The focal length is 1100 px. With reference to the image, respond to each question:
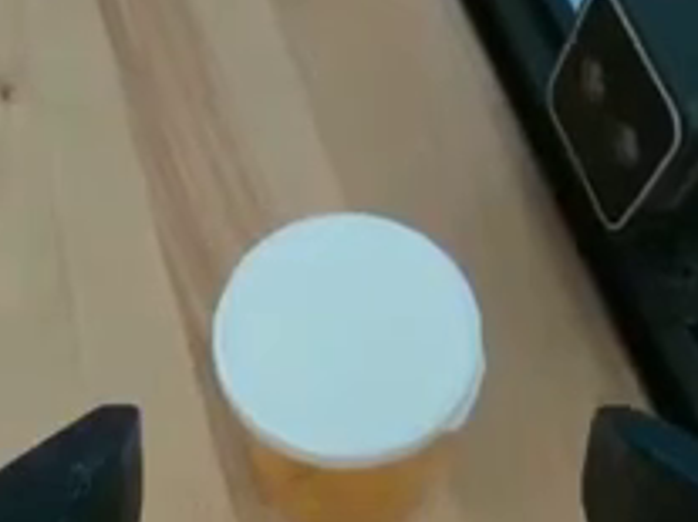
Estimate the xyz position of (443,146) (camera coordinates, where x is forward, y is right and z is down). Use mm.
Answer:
(293, 24, -30)

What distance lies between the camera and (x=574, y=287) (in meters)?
0.273

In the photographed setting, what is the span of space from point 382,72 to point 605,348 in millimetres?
98

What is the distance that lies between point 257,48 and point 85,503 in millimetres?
237

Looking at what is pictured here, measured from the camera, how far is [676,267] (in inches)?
10.20

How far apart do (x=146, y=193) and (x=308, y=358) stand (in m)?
0.109

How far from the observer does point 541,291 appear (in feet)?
0.896

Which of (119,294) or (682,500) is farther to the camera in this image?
(119,294)

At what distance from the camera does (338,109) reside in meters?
0.298

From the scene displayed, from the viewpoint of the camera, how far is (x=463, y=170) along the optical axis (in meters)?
0.290

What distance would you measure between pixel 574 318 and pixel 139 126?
0.406 ft

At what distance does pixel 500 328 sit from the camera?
26.7 centimetres

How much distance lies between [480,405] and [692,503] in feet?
0.558

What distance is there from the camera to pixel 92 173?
11.18 inches

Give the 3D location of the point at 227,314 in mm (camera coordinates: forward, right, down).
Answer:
(193, -22, 10)

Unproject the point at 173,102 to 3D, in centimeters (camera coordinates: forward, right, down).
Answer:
(29.7, -4.8, -4.3)

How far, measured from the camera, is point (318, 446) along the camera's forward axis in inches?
7.17

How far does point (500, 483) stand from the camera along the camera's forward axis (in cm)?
24.7

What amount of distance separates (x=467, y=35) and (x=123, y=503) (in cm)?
23.9
